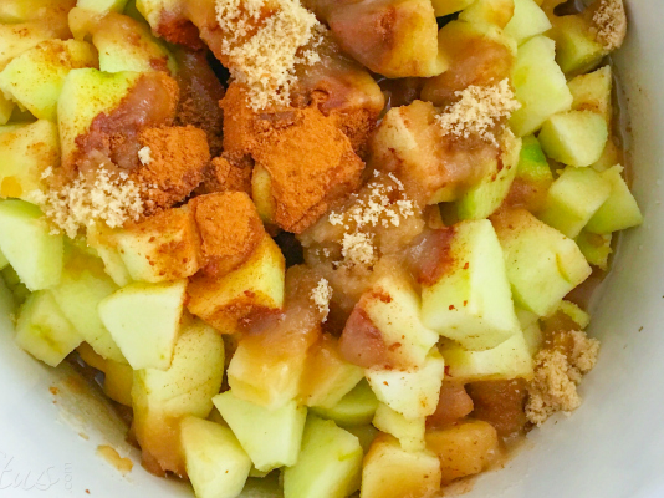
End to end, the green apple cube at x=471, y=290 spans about 24 mm.
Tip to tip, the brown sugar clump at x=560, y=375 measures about 21 mm.
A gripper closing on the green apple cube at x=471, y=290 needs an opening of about 16 mm.
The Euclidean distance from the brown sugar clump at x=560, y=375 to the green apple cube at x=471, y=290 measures 34 mm.
